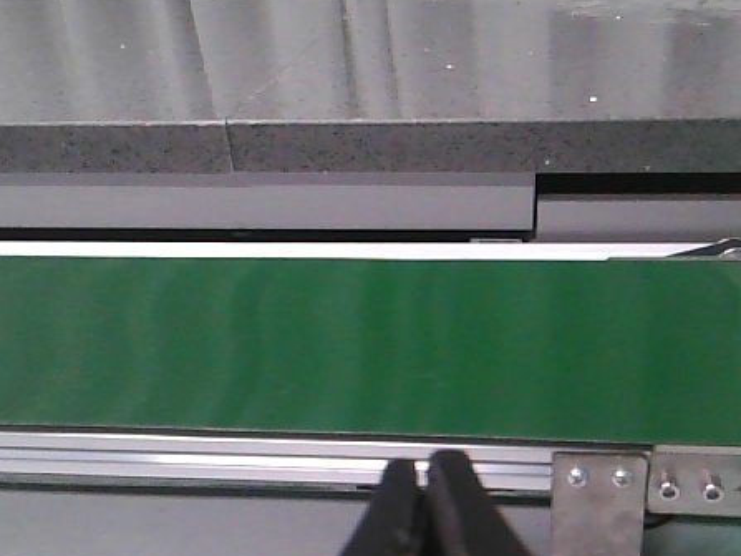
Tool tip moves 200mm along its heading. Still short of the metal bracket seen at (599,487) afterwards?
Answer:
Nope
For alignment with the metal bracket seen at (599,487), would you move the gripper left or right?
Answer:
Right
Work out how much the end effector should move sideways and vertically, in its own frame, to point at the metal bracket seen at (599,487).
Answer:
Right: 61mm, down: 99mm
